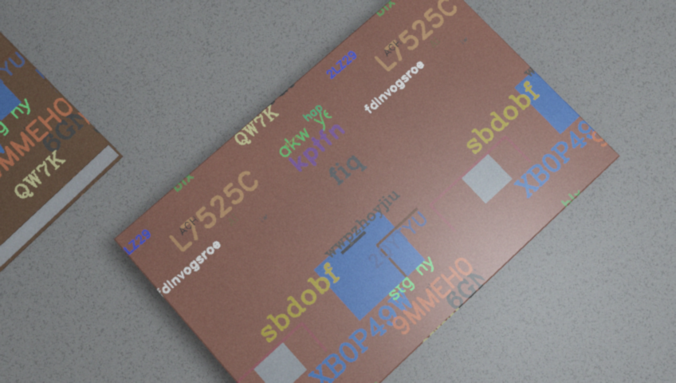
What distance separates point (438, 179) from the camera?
0.40 m

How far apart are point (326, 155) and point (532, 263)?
0.13 m

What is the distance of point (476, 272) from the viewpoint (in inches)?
15.41

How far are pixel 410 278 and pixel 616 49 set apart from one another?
0.624 ft

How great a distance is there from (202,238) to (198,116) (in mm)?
80

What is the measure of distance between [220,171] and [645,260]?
0.799 feet

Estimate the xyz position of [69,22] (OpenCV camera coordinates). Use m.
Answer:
(-0.161, -0.101, 0.444)

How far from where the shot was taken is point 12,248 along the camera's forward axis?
16.18 inches

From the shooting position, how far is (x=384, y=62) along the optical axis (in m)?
0.41

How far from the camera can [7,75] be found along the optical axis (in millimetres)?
408

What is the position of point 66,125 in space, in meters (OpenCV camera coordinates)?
(-0.148, -0.036, 0.403)

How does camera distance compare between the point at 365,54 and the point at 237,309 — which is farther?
the point at 365,54

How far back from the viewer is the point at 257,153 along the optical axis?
403 millimetres

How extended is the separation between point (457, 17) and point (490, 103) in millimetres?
53

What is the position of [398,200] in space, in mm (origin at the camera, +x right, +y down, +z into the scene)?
(33, 5, 398)

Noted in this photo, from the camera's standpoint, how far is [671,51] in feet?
1.45

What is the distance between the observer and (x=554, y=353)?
0.41 metres

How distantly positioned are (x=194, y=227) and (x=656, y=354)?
26.3 cm

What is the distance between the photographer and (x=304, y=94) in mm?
409
